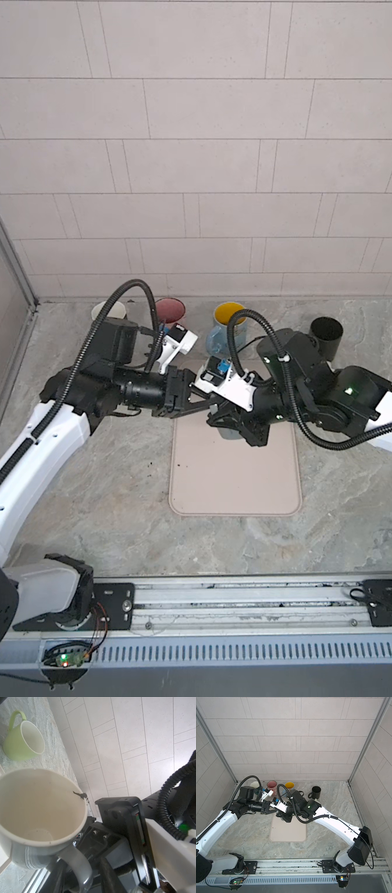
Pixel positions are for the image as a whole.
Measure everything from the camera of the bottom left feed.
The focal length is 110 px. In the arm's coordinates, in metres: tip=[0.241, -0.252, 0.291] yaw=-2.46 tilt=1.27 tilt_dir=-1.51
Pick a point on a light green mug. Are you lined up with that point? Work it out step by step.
Light green mug: at (22, 742)
Where the gripper would land, going straight down: (80, 864)
Gap right in the picture ≈ 0.012 m, ignoring height (the point only appears left of the landing spot because of the viewpoint)
Gap up in the picture ≈ 0.256 m
Picture right, in the arm's axes = (cos(yaw), sin(yaw)) = (cos(-2.46), sin(-2.46)) = (-0.777, -0.630)
Picture up, in the arm's axes = (-sin(yaw), cos(yaw)) = (0.630, -0.777)
Move = gap right × picture right + gap up × picture up = 0.012 × (-0.777, -0.630) + 0.256 × (0.630, -0.777) = (0.152, -0.206) m
New position = tip + move = (0.241, -0.252) + (0.152, -0.206) = (0.393, -0.458) m
Distance to move = √(0.152² + (-0.206)²) = 0.256 m
Lined up (within 0.02 m)? 0.256 ≥ 0.02, so no
